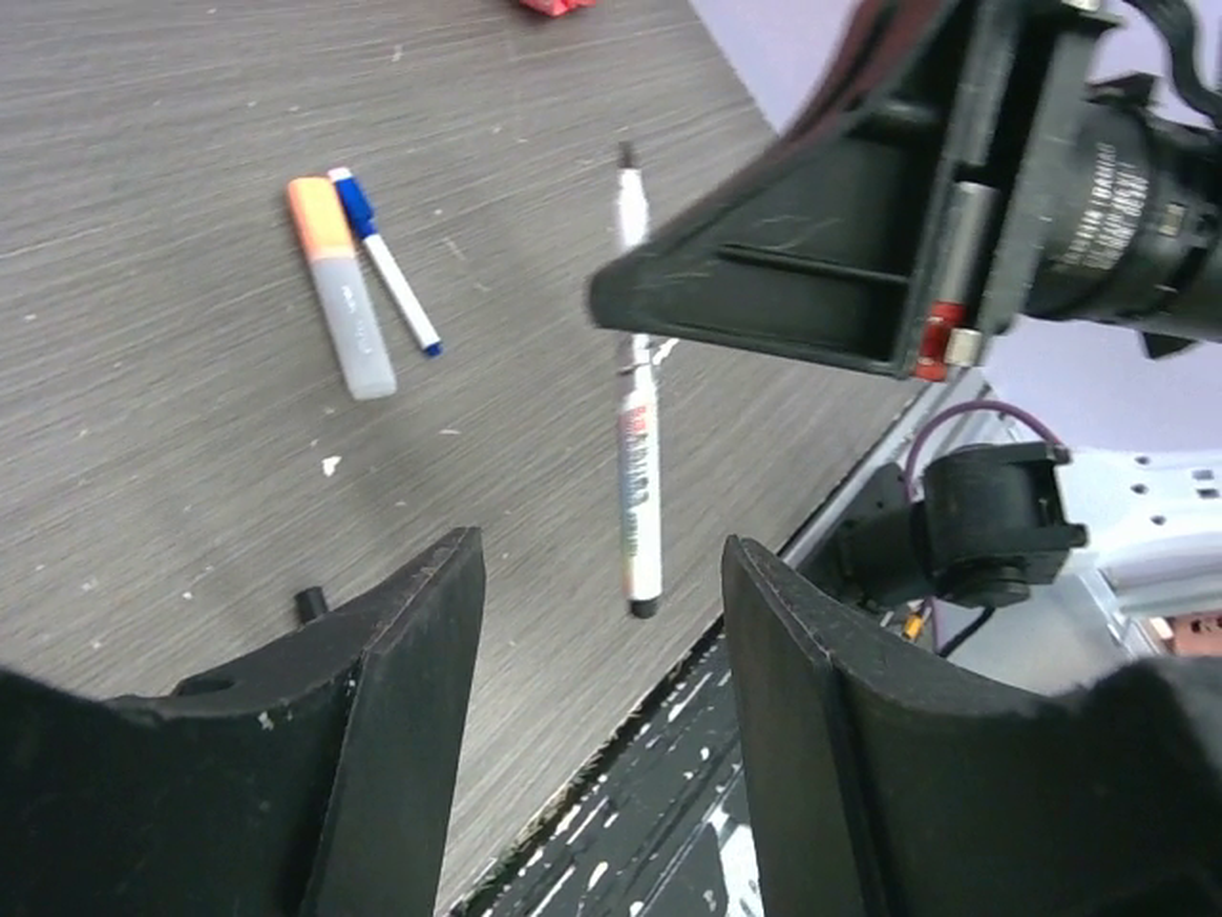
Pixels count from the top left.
To widen the gap between the white pen at pixel (634, 354) and the orange-ended pen at pixel (316, 205) by nudging only the orange-ended pen at pixel (316, 205), which side of the orange-ended pen at pixel (316, 205) do you touch, left or right, in the camera's view?
(A) right (B) left
-> A
If the camera's near clipping plane were pushed steadily outward, which of the blue-ended pen at pixel (358, 211) or the white pen at pixel (634, 354) would get clipped first?
(A) the white pen (B) the blue-ended pen
-> A
Which way would a fan aimed from the orange-ended pen at pixel (316, 205) at the white pen at pixel (634, 354) push the air, right or left as seen by the camera?
(A) right (B) left
-> A
To move the blue-ended pen at pixel (358, 211) farther from the frame's centre, would a right or left pan of the camera help?
(A) left (B) right
-> B
Using a camera frame where z increases straight out from the lens, is the z value of the white pen at pixel (634, 354) smaller than that of the blue-ended pen at pixel (358, 211)?
(A) no (B) yes
-> B
